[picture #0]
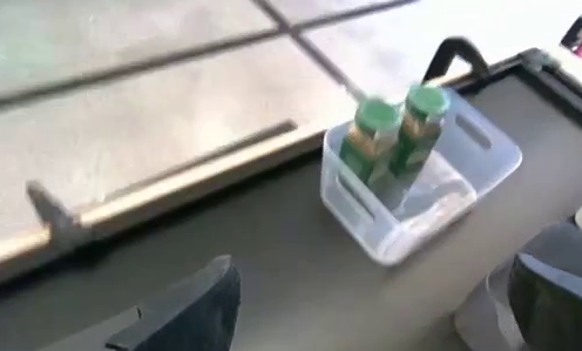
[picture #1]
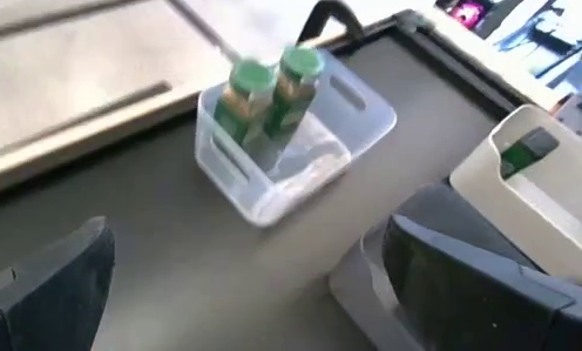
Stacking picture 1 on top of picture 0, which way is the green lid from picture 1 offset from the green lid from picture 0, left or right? left
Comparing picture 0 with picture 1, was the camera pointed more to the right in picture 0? no
